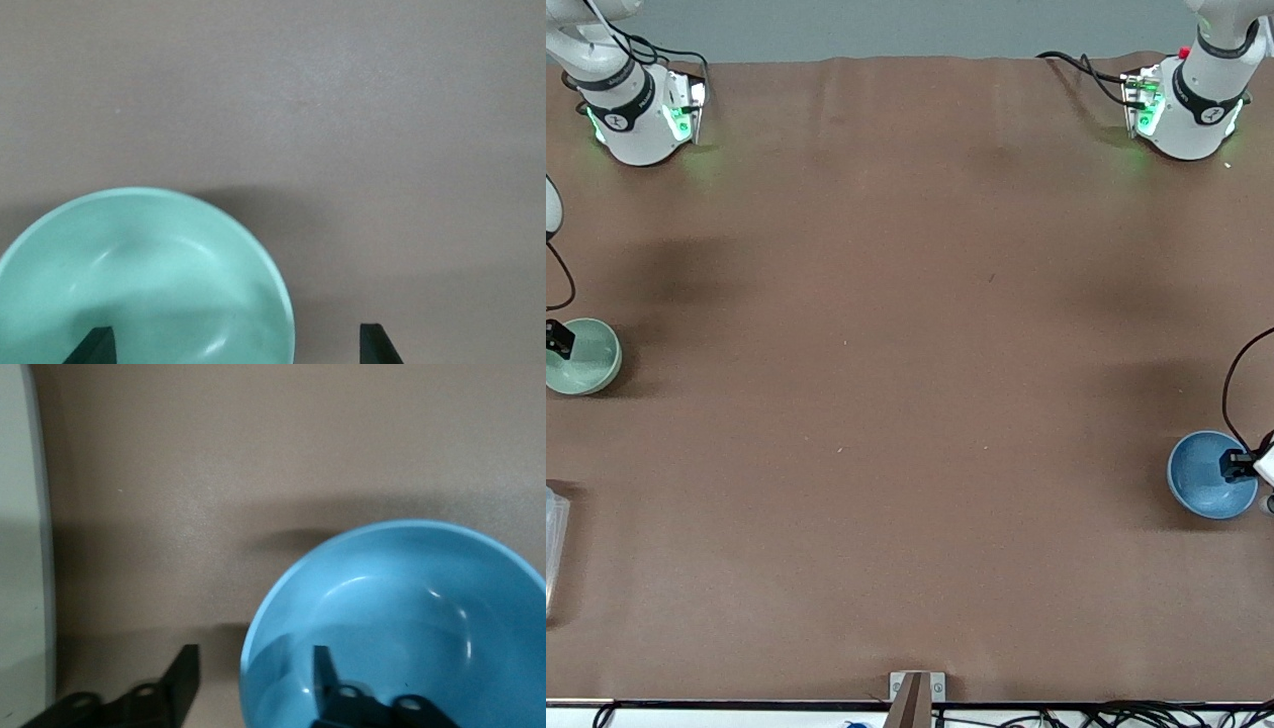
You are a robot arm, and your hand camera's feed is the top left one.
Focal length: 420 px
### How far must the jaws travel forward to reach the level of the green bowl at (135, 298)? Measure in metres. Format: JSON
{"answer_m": 0.048}

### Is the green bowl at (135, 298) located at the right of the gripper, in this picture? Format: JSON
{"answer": false}

